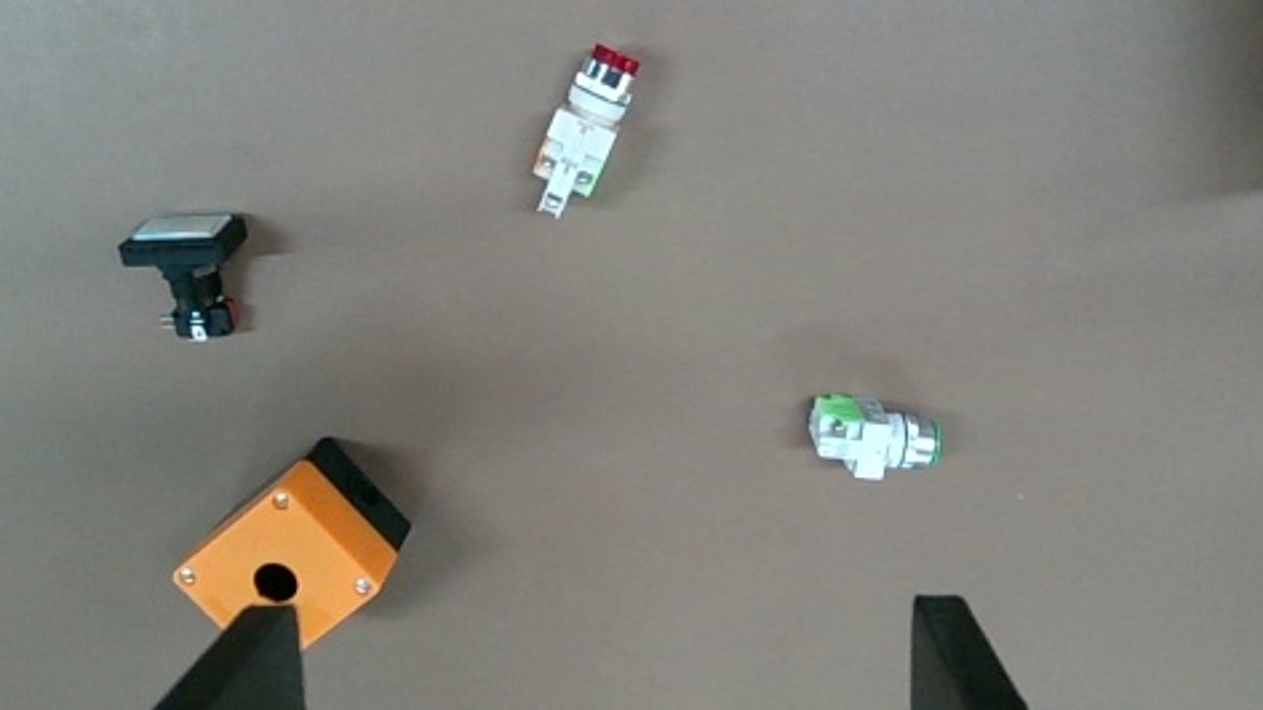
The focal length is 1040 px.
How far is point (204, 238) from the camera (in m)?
0.502
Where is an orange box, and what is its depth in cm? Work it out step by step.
Position in the image: (311, 543)
Edges: (245, 502), (349, 613)
Apparent size = sqrt((349 - 245)^2 + (613 - 502)^2) = 152 px
Actual size: about 7.4 cm
Depth = focal length * actual size / apparent size = 1040 * 7.4 / 152 = 50.6 cm
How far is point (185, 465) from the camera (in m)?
0.560
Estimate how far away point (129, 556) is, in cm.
57.3
